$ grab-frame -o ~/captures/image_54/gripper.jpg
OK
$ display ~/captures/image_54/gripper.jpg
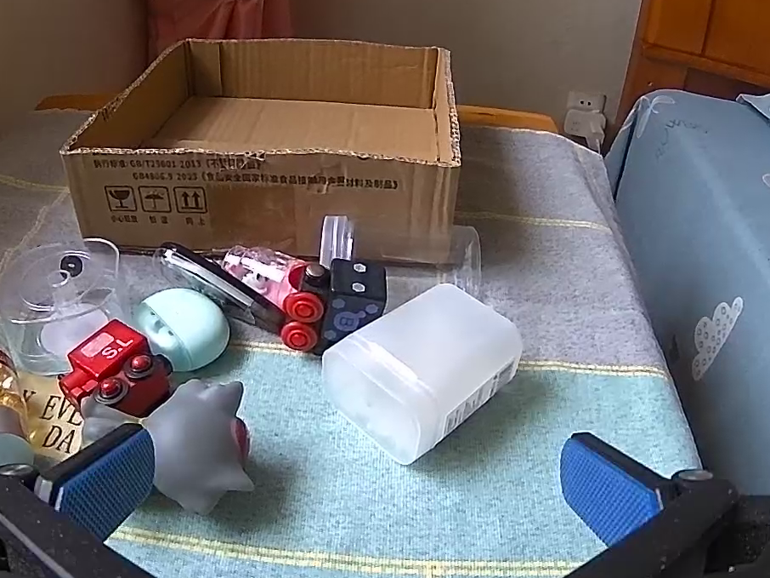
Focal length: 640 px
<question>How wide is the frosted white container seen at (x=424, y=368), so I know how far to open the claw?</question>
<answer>65 millimeters</answer>
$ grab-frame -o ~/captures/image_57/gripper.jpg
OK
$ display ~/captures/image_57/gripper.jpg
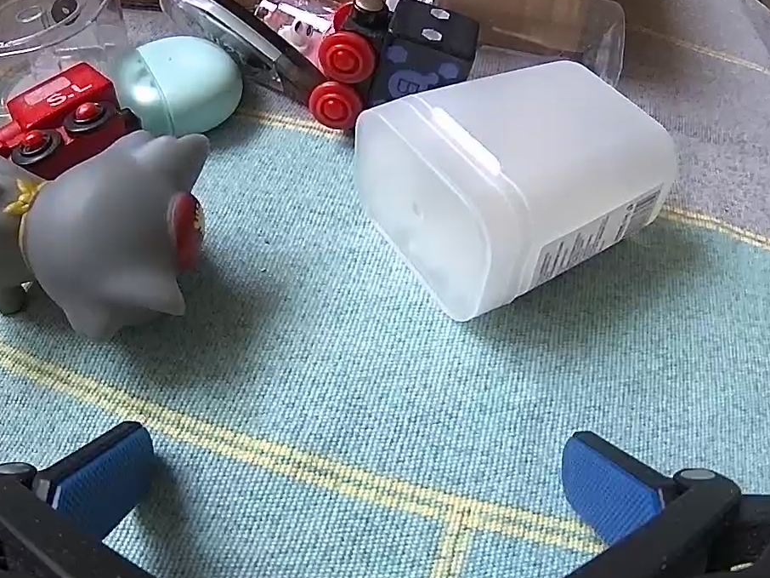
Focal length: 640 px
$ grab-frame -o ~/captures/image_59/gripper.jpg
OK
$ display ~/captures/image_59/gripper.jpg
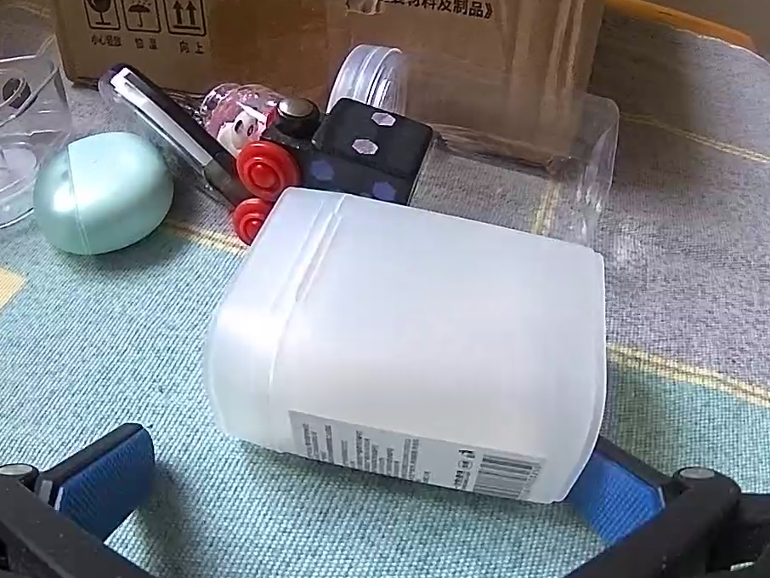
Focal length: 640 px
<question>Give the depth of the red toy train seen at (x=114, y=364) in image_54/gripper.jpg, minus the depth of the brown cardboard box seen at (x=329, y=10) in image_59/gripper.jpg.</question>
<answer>79 millimeters</answer>
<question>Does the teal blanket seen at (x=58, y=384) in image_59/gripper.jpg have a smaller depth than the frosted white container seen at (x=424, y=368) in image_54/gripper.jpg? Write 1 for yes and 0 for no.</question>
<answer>1</answer>
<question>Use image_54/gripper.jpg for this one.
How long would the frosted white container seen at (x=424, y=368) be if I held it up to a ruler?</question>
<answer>91 millimeters</answer>
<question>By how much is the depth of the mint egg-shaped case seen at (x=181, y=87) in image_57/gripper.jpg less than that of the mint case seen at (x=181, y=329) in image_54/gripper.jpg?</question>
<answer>115 millimeters</answer>
